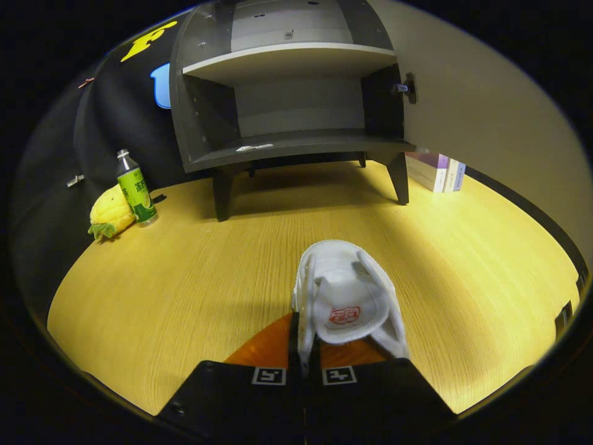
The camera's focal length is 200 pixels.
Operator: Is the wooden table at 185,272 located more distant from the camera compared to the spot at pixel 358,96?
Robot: No
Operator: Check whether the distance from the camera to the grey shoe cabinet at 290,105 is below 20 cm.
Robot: No
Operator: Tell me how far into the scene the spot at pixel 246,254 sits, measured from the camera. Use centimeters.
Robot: It's roughly 26.1 cm from the lens.
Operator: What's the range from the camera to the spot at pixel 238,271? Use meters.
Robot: Its depth is about 0.233 m.
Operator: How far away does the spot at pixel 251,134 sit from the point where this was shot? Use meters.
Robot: About 0.506 m.
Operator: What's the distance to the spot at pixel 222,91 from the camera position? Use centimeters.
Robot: Looks like 35.7 cm.
